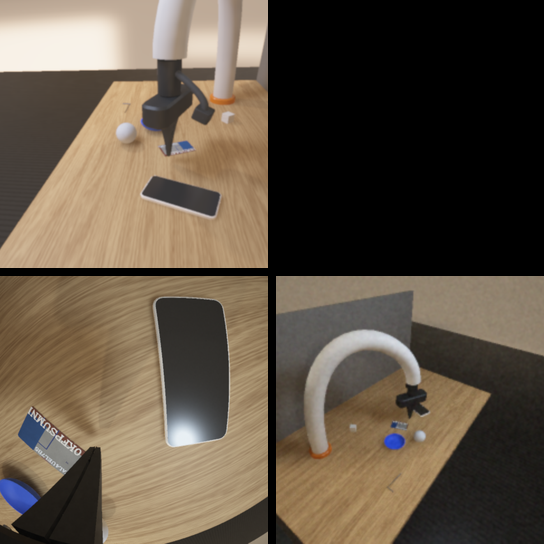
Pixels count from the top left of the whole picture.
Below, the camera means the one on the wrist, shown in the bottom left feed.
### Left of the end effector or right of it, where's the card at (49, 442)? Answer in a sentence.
The lateral correction needed for the card at (49, 442) is to the left.

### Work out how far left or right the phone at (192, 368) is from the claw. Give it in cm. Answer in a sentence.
Taken left-right from the claw, the phone at (192, 368) is located 9.0cm right.

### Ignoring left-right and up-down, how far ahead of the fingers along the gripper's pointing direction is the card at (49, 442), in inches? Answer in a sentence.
The forward offset of the card at (49, 442) from the gripper's fingertips along the gripper's pointing direction is 0.7in.

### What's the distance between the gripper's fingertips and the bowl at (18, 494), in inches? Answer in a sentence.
Distance from the claw tips to the bowl at (18, 494) is estimated at 8.2in.

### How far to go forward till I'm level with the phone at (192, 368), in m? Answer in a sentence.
For the fingertips to be even with the phone at (192, 368), the arm must advance 0.011m.

